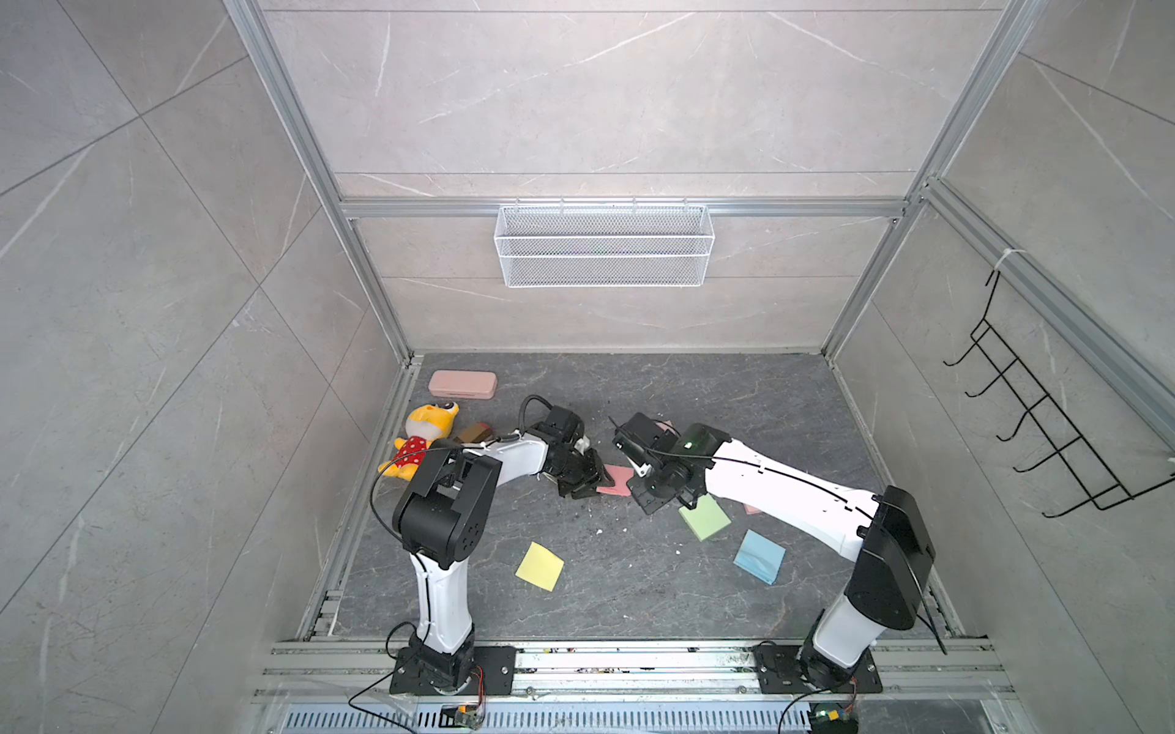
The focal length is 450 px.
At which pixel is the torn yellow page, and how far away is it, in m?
(540, 566), 0.867 m
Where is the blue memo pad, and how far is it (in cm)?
(763, 558), 86.6 cm
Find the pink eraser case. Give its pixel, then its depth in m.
(478, 385), 1.126 m
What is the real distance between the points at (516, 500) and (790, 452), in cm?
63.0
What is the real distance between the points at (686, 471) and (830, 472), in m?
0.604
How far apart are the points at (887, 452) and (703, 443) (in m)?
0.763
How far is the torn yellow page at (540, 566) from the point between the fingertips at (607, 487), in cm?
21.0
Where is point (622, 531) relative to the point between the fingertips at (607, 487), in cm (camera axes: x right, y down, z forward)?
2.9, 7.9, -4.8
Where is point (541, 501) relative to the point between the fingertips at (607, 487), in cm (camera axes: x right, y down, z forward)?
-14.1, 3.1, -0.3
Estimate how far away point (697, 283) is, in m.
0.970
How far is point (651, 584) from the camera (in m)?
0.846
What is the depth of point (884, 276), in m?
1.059
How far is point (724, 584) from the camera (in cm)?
84.8
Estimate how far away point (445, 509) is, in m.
0.526
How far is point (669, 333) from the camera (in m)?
1.231
